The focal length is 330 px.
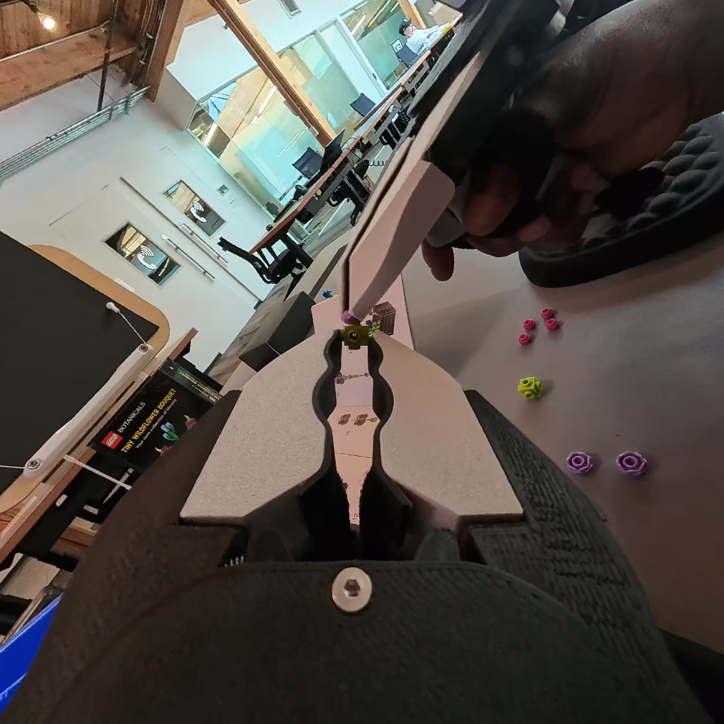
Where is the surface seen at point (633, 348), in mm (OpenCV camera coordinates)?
(139, -7, 174)

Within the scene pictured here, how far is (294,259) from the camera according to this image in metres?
3.490

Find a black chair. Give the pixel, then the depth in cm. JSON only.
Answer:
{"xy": [669, 202], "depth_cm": 19.1}

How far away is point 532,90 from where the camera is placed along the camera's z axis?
0.116m

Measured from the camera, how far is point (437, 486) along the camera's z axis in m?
0.069

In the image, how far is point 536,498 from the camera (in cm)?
6.7

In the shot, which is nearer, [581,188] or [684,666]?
[684,666]

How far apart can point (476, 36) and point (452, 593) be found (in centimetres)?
16.4

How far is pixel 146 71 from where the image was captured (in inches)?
170.48

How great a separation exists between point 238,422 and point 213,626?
45mm

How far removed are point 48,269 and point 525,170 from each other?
0.643 meters

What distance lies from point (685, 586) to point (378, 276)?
0.143 m

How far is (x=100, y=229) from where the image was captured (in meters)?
4.094

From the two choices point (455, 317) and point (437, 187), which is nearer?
point (437, 187)

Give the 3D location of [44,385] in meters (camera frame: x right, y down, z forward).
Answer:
(-0.422, 0.032, 0.437)

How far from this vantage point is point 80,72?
3657 millimetres

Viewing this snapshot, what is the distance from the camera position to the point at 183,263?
4702 mm

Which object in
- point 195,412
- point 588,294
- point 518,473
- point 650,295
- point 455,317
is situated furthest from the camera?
point 195,412
